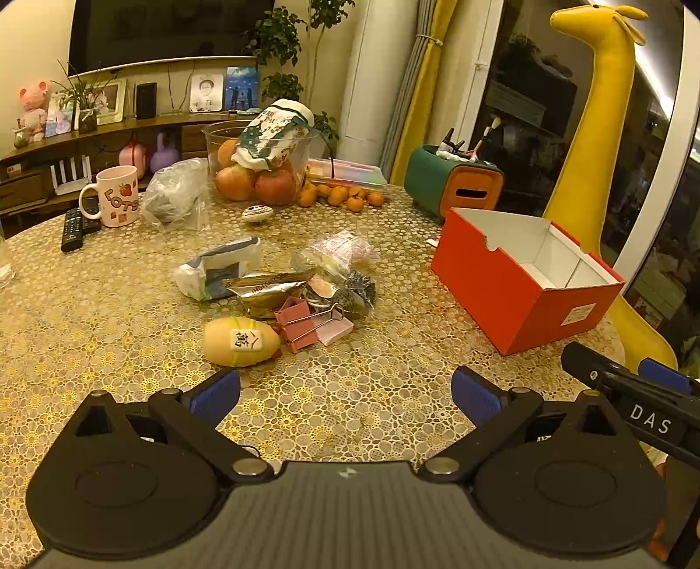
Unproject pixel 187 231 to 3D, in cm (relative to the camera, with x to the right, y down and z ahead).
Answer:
(-27.2, -10.3, 50.7)

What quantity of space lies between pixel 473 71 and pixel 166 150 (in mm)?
1675

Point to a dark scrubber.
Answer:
(361, 289)

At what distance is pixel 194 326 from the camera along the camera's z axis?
1.132ft

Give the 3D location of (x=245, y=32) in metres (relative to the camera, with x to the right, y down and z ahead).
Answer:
(-0.561, -1.441, 1.330)

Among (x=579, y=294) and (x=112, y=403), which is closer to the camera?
(x=112, y=403)

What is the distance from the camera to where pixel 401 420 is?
296 millimetres

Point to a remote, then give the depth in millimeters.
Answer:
(72,228), 431 millimeters

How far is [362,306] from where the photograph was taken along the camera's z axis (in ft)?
1.266

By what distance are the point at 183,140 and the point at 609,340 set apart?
6.018 feet

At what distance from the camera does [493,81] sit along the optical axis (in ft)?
4.937

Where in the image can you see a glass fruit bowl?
[258,166]

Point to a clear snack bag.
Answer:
(339,252)

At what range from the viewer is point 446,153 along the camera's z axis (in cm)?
63.7

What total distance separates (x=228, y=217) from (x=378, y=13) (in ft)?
5.205

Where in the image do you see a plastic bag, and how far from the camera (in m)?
[177, 195], 0.479 m

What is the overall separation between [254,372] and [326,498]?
280 mm

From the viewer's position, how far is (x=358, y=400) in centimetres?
30.8

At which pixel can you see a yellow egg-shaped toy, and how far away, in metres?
[241,342], 0.285 metres

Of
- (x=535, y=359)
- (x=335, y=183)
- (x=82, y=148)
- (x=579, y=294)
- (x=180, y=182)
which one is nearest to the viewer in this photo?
(x=579, y=294)

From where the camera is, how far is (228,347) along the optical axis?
0.282 metres

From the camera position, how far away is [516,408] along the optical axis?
80 millimetres

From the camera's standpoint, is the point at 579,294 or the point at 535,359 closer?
the point at 579,294
